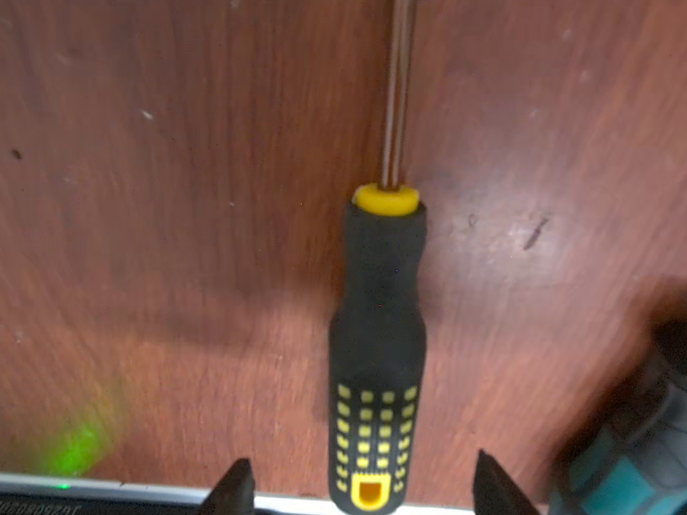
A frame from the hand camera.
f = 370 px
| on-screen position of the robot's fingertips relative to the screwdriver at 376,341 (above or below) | below |
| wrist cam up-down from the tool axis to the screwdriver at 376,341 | 3.1 cm up |
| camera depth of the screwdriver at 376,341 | 8.8 cm |
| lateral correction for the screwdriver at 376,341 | 0.2 cm to the right |
